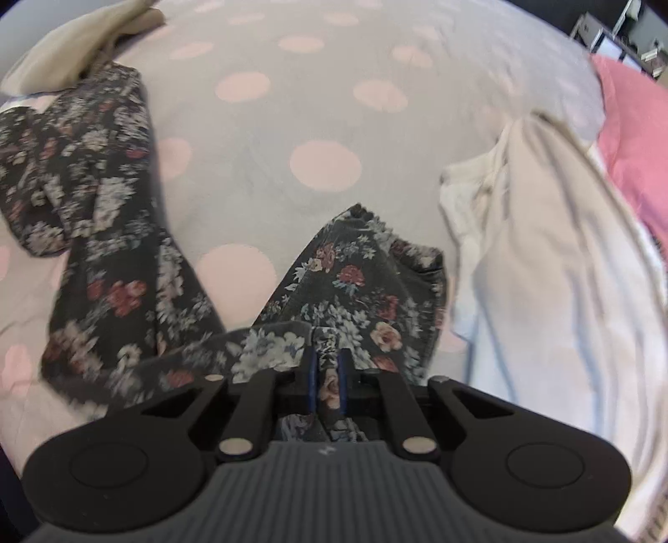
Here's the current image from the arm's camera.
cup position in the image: no cup in this image
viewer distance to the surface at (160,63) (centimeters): 32.0
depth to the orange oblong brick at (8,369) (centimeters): no orange oblong brick in view
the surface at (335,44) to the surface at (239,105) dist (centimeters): 19.6
